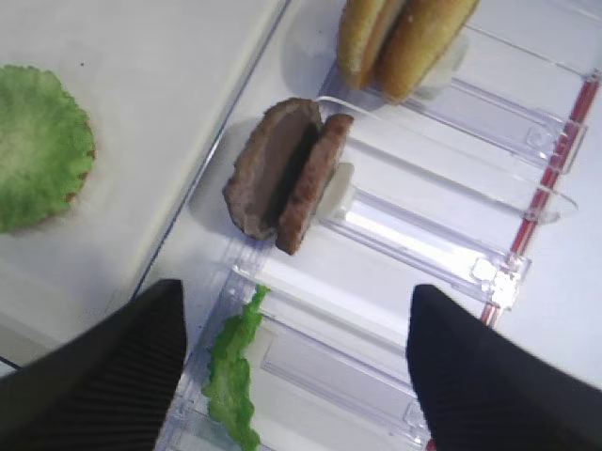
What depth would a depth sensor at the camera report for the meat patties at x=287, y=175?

approx. 269mm

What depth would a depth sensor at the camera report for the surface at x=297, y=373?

approx. 317mm

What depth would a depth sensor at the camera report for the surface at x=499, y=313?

approx. 318mm

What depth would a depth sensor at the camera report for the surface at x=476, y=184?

approx. 329mm

